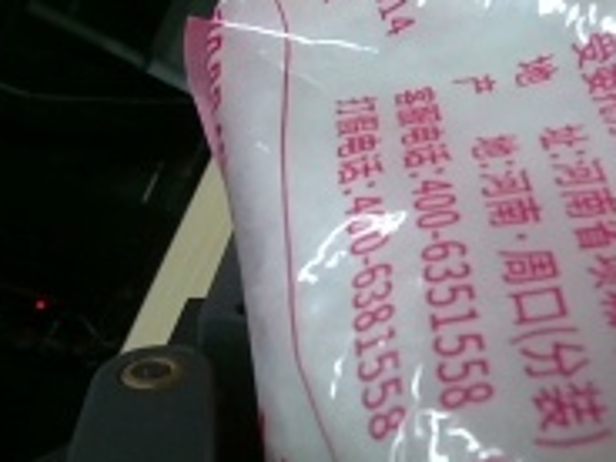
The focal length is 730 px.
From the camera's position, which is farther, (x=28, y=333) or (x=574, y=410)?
(x=28, y=333)

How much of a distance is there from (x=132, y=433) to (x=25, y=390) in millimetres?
1517

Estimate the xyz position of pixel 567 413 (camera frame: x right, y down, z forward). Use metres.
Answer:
(0.022, 0.015, 0.058)

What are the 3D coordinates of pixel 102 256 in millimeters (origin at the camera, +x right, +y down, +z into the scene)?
(-510, 64, 1857)

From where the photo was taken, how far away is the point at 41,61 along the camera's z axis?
167.5 centimetres

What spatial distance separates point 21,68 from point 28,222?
349 millimetres

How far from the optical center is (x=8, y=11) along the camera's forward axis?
3.645 ft

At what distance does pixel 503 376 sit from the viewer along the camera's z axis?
0.203 feet

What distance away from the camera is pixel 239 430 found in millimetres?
85

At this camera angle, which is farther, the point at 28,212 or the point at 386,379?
the point at 28,212

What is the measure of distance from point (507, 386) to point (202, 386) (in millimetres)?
35

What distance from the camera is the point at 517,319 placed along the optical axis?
65mm

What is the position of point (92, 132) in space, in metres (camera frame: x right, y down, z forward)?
(-0.558, -0.255, 1.952)

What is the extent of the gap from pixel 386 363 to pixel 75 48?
1.70 meters

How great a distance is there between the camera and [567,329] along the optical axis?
0.205ft

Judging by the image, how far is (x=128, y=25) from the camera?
1606 millimetres

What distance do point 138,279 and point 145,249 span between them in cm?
15.1

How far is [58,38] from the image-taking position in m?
1.60

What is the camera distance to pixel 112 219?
1720 millimetres
